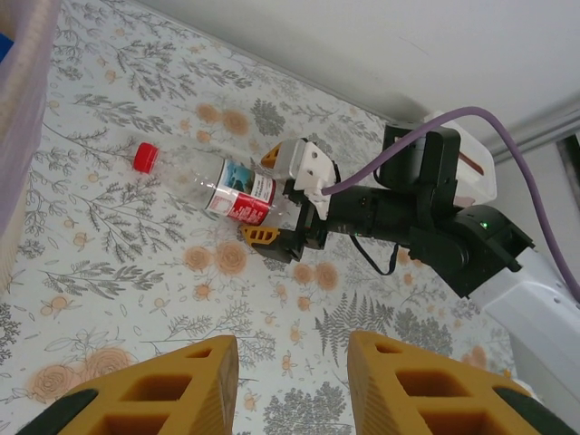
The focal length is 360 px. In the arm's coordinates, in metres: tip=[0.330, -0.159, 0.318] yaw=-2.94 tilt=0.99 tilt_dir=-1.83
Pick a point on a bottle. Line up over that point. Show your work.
Bottle: pixel (214, 183)
Spot straight below the gripper: (113, 364)
Error right in the picture ≈ 0.063 m
Error up in the picture ≈ 0.183 m
Picture right, in the arm's axes = (cos(yaw), sin(yaw)) = (cos(-2.94), sin(-2.94)) = (-0.980, -0.200)
Picture up, in the arm's axes = (-sin(yaw), cos(yaw)) = (0.200, -0.980)
Move = error right * picture right + error up * picture up = 0.063 * (-0.980, -0.200) + 0.183 * (0.200, -0.980) = (-0.025, -0.192) m
New position = tip + move = (0.330, -0.159) + (-0.025, -0.192) = (0.305, -0.351) m
Length of the move = sqrt((-0.025)^2 + (-0.192)^2) = 0.194 m
Lined up before the move (within 0.02 m)? 0.194 >= 0.02, so no
